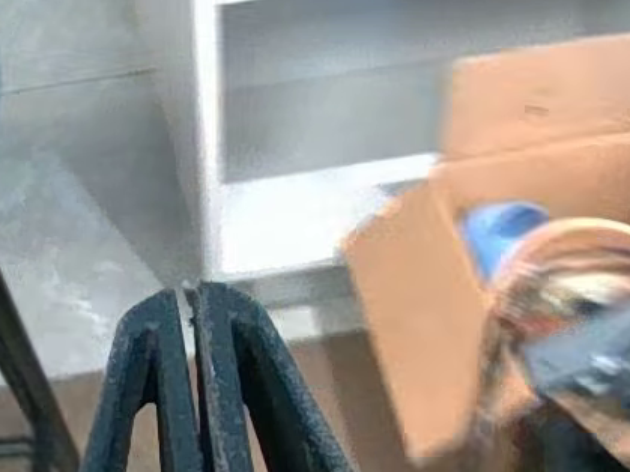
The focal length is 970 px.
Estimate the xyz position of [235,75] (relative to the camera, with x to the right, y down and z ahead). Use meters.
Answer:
(-0.112, -0.211, 1.322)

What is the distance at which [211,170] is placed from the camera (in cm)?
98.5

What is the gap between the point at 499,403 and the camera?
84.3 centimetres

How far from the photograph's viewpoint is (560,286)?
0.986 meters

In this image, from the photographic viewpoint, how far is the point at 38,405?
2.650ft

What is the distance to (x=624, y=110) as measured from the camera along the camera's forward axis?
41.64 inches

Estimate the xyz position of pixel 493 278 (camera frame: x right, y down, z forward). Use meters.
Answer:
(0.168, 0.044, 0.996)

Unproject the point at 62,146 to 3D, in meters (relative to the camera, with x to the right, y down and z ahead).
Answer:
(-0.368, -0.132, 1.387)

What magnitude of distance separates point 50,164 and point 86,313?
0.295m

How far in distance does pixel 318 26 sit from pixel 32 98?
0.446 metres

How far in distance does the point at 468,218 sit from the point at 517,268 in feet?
0.281

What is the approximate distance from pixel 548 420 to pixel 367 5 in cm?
71.5

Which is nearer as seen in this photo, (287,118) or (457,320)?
(457,320)

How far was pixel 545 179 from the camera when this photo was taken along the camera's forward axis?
1096 mm

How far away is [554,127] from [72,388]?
23.14 inches

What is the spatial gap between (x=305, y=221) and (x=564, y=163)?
0.915ft

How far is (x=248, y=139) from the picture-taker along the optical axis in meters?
1.248

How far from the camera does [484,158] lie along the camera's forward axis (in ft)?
3.515

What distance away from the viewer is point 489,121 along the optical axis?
1052 millimetres
